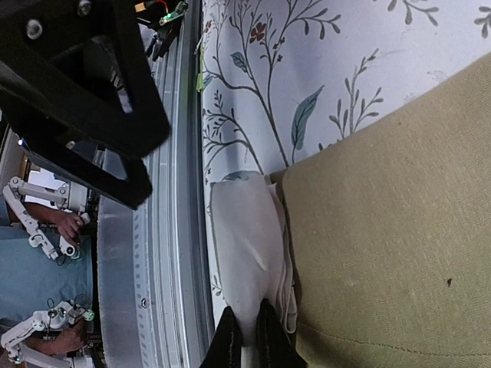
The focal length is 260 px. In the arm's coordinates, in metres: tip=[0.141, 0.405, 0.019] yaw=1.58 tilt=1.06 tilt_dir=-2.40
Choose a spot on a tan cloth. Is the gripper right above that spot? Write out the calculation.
Tan cloth: pixel (389, 207)
Where the gripper would land: (270, 311)
Gap right in the image ≈ 0.053 m
Gap up in the image ≈ 0.036 m
Image right, in the arm's axes = (cos(yaw), sin(yaw)) = (cos(1.58), sin(1.58)) = (-0.009, 1.000)
Image up, in the arm's axes = (-sin(yaw), cos(yaw)) = (-1.000, -0.009)
Move = gap right × image right + gap up × image up = 0.053 × (-0.009, 1.000) + 0.036 × (-1.000, -0.009) = (-0.036, 0.053) m
Target = tip + move = (0.141, 0.405) + (-0.036, 0.053) = (0.105, 0.458) m
Distance to move = √((-0.036)² + 0.053²) = 0.064 m
Lined up (within 0.02 m)? 0.064 ≥ 0.02, so no
